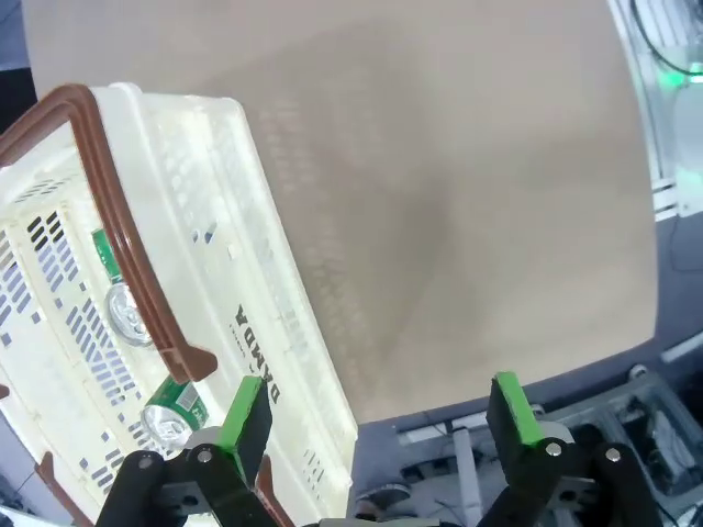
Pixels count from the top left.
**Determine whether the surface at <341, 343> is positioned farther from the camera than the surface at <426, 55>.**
yes

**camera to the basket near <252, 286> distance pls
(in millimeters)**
278 millimetres

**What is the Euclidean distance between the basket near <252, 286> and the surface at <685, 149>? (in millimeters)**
579 millimetres

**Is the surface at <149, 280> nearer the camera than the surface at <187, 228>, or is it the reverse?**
the surface at <149, 280>

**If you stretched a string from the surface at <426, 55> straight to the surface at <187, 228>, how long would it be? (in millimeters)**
236 millimetres

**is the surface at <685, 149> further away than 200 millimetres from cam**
yes

